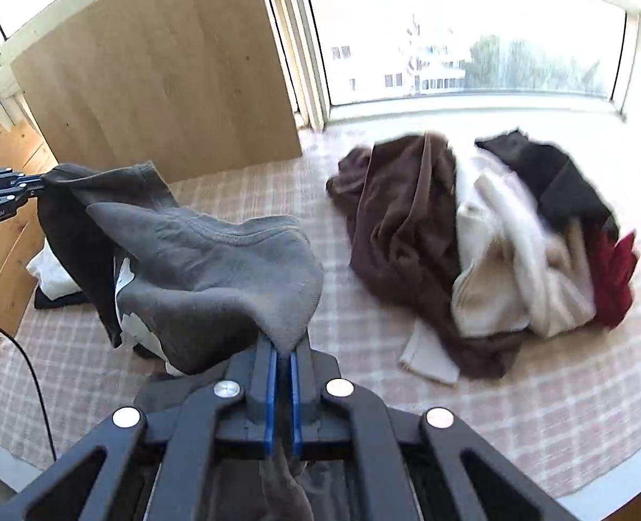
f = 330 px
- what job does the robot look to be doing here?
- It looks to be handling clothes, maybe sorting or folding them.
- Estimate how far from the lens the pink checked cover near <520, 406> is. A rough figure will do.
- 28 cm
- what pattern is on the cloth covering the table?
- checked, pale lines crossing
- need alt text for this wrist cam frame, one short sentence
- A black gripper holds a dark grey garment over a table, with a heap of clothes near a window.
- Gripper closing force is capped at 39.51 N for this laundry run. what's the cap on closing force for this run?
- Closing force is capped at 39.51 N.
